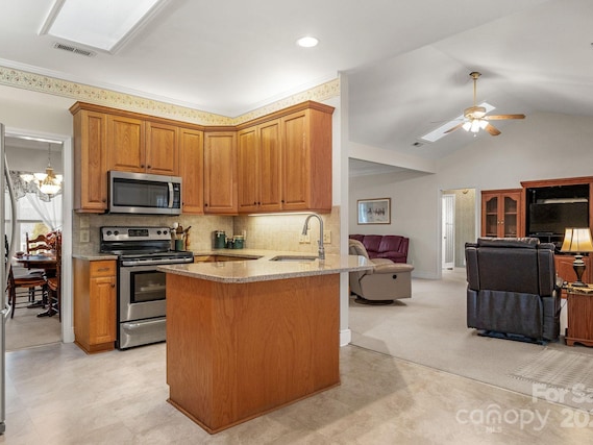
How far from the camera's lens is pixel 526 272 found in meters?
3.79

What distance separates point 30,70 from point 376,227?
26.0ft

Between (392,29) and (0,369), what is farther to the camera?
(392,29)

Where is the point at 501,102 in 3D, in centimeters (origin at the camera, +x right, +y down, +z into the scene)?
(373, -218, 694)

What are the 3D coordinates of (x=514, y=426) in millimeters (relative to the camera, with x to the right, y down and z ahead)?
(1281, 1201, 2245)

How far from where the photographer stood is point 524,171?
25.4 ft

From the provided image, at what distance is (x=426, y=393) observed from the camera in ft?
8.89

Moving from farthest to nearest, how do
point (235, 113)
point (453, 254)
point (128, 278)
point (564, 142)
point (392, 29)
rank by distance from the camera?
1. point (453, 254)
2. point (564, 142)
3. point (235, 113)
4. point (128, 278)
5. point (392, 29)

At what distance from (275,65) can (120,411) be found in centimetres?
316

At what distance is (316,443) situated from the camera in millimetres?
2092

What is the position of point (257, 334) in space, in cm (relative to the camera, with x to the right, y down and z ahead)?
(-24, 69, 240)

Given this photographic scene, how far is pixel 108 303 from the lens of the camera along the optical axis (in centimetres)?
376

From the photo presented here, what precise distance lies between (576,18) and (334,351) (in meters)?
3.48

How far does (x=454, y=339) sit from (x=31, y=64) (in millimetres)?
5035

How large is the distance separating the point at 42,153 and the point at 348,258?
6.60 meters

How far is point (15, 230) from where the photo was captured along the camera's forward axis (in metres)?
2.32

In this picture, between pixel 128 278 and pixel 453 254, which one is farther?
pixel 453 254

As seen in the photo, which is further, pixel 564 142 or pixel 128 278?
pixel 564 142

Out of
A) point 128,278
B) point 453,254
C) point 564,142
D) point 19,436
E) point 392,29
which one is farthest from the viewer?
point 453,254

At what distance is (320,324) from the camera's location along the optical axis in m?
2.73

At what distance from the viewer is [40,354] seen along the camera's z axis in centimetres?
369

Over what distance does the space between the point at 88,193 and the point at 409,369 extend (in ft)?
11.3

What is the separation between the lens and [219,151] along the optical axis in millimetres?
4831
